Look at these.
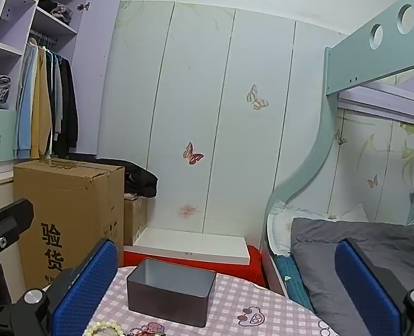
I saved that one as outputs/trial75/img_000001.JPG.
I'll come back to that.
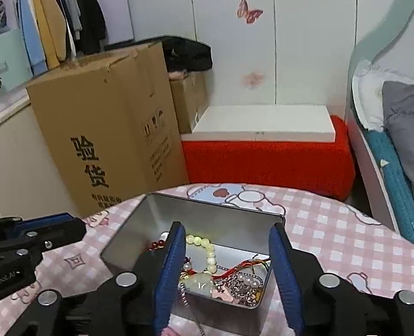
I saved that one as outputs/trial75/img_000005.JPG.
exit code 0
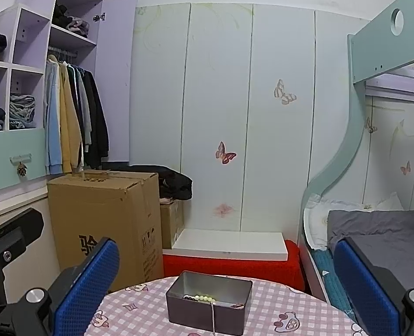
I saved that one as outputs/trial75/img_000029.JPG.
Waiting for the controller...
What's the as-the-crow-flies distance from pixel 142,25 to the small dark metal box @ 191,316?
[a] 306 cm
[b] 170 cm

[b] 170 cm

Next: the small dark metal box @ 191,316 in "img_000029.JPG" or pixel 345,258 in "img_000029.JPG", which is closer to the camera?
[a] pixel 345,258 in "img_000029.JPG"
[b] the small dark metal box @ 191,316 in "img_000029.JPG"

[a] pixel 345,258 in "img_000029.JPG"

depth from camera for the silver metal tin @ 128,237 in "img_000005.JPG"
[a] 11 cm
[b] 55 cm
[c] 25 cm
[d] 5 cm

[c] 25 cm

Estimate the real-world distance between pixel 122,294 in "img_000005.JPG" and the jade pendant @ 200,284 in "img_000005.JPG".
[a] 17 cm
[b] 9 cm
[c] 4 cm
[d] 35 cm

[a] 17 cm

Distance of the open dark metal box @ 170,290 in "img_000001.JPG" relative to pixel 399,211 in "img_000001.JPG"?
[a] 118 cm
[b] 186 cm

[b] 186 cm

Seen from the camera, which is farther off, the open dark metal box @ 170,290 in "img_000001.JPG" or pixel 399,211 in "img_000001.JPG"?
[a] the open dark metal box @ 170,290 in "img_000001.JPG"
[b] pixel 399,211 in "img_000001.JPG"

[b] pixel 399,211 in "img_000001.JPG"

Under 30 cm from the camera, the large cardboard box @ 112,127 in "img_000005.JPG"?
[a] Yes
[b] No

[b] No

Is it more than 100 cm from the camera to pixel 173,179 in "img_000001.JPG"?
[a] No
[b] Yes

[b] Yes

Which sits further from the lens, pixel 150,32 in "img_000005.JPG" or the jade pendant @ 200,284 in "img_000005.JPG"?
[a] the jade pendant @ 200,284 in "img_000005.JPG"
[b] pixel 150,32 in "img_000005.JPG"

[b] pixel 150,32 in "img_000005.JPG"

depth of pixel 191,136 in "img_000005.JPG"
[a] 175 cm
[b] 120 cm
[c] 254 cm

[b] 120 cm

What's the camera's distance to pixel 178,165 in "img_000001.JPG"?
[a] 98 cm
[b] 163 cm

[b] 163 cm

